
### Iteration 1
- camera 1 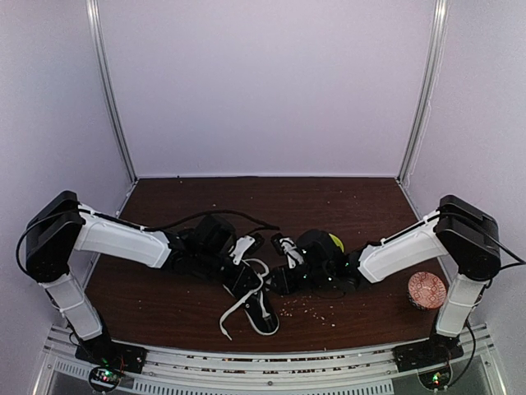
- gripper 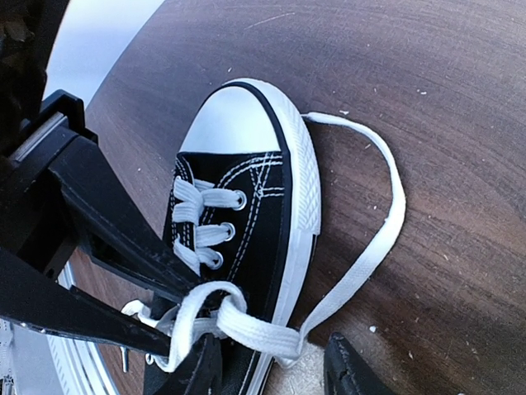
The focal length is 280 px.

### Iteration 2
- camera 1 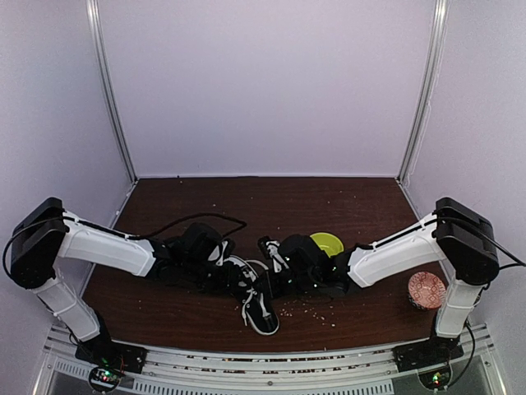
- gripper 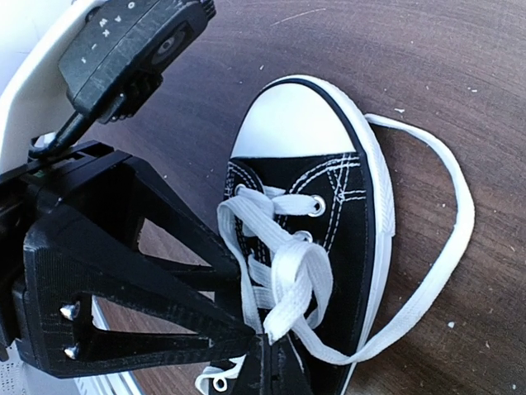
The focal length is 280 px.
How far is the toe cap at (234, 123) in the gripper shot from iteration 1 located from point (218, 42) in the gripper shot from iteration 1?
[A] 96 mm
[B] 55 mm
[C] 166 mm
C
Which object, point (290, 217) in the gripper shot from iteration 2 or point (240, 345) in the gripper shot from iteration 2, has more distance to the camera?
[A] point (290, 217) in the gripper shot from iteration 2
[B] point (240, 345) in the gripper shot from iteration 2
A
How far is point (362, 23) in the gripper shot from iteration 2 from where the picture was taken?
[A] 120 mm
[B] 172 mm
B
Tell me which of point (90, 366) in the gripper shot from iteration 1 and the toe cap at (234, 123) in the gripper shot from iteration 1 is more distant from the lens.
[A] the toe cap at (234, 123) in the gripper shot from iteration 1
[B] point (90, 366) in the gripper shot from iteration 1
B
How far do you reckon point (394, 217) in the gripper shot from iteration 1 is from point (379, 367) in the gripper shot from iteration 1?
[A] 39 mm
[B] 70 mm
B
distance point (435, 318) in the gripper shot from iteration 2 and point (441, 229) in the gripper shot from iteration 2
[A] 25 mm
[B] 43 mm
B
